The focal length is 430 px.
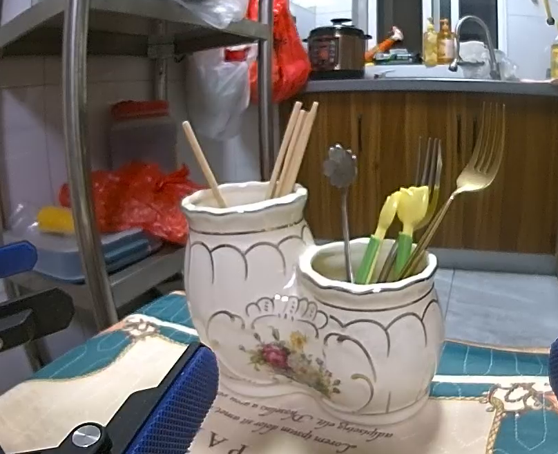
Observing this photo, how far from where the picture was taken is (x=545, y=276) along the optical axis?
1479 mm

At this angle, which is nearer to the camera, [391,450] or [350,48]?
[391,450]

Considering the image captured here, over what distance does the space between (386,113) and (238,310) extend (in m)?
1.511

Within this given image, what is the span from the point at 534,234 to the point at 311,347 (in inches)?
61.97

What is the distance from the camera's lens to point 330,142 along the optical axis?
1.745 m

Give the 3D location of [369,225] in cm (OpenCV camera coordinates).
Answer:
(38.1, -0.6, 177.4)

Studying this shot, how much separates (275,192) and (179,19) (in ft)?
1.687

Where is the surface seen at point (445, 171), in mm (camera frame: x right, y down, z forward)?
(643, -220, 1563)

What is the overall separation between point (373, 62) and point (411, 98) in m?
0.704

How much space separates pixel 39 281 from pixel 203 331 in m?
0.531

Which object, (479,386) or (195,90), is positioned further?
(195,90)

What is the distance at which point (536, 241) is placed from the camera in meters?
1.465

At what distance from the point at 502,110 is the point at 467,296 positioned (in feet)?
2.365

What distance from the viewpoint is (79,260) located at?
1.941ft

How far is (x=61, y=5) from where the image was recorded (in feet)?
1.596

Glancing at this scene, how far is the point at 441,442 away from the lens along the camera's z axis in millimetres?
213

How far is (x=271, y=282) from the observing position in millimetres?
247

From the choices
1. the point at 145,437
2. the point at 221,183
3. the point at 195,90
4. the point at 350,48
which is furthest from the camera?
the point at 350,48

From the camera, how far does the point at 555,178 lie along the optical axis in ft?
4.482

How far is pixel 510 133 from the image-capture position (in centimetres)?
140.8

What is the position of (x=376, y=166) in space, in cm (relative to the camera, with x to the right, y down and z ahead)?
(39.0, -24.5, 168.4)

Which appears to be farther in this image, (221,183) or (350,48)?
(350,48)

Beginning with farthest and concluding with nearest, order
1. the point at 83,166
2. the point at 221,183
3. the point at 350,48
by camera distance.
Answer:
the point at 350,48 → the point at 221,183 → the point at 83,166
